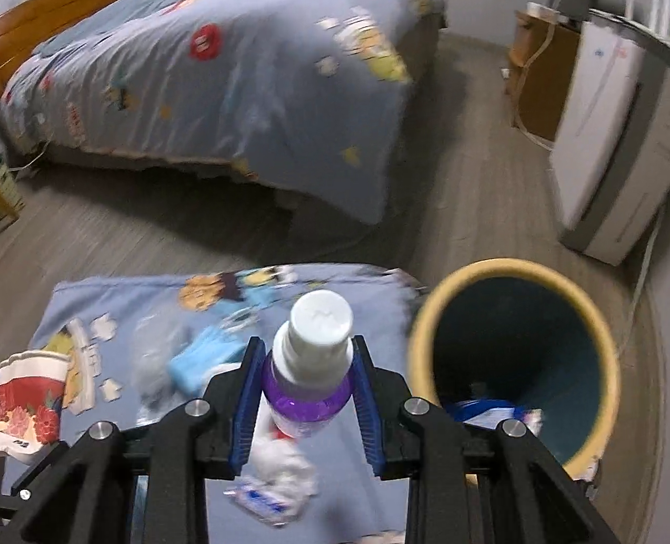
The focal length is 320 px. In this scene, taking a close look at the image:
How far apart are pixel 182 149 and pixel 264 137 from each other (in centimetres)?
22.7

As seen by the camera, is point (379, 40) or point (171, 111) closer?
point (379, 40)

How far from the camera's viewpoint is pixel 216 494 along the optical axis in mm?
235

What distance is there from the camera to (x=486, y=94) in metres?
1.309

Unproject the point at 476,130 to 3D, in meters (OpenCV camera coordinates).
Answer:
(0.546, -0.533, 1.063)

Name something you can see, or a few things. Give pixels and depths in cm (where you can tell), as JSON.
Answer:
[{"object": "bed", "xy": [216, 68], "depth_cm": 45.6}, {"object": "white appliance", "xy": [621, 136]}, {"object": "yellow-rimmed dark bin", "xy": [516, 351], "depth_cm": 42.1}, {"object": "wooden cabinet", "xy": [537, 83], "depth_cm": 90.4}, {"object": "small blue-and-white packet", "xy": [258, 498], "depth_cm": 22.7}, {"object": "white tissue", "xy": [285, 466], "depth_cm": 23.3}]

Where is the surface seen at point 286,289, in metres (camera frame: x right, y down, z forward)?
(-0.055, 0.020, 0.362)

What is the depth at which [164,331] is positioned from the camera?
1.000 ft

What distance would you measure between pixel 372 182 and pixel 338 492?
420 mm

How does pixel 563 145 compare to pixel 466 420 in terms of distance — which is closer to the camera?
pixel 466 420

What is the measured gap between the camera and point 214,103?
1.633 feet

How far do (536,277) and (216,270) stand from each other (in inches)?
24.33

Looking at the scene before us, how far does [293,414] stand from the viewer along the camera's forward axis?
0.101 metres

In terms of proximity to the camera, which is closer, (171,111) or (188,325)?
(188,325)

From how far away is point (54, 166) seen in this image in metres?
1.108

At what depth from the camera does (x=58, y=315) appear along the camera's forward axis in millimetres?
343

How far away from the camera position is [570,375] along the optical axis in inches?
12.80

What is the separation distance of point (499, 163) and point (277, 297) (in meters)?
0.921
